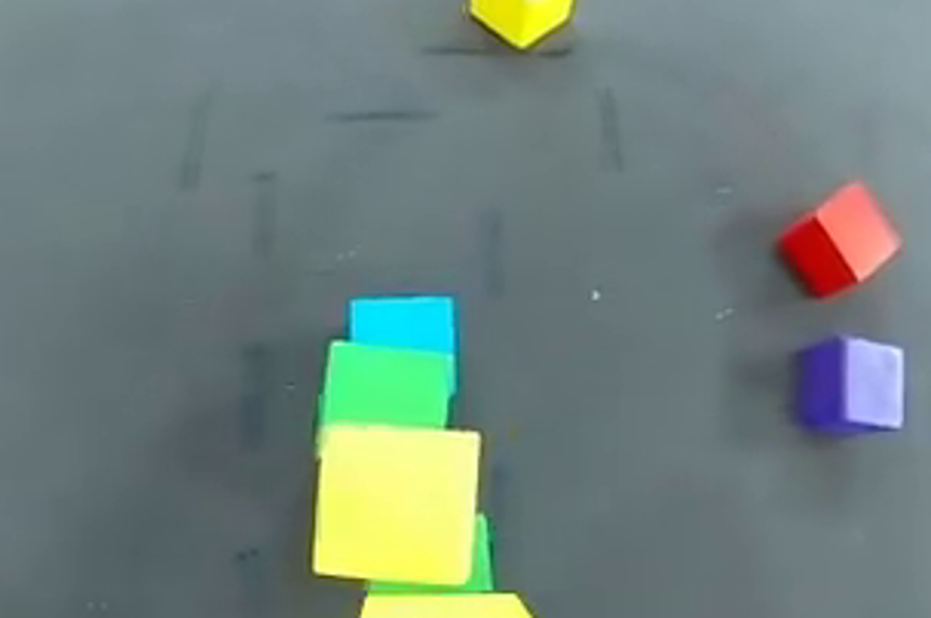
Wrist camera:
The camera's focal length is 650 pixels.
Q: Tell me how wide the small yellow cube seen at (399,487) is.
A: Close to 3.2 centimeters.
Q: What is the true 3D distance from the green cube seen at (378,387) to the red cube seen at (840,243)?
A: Just about 17.2 centimeters.
